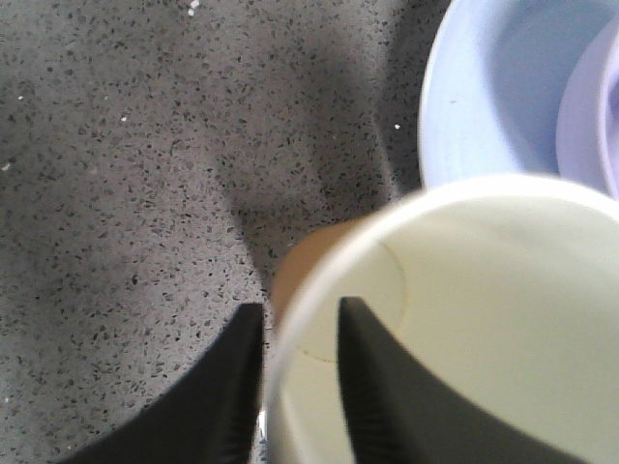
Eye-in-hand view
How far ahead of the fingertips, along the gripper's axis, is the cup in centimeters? 2.2 centimetres
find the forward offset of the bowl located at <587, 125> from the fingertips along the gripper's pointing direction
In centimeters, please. 7.0 centimetres
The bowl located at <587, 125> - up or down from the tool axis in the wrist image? up
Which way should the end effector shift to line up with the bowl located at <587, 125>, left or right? right
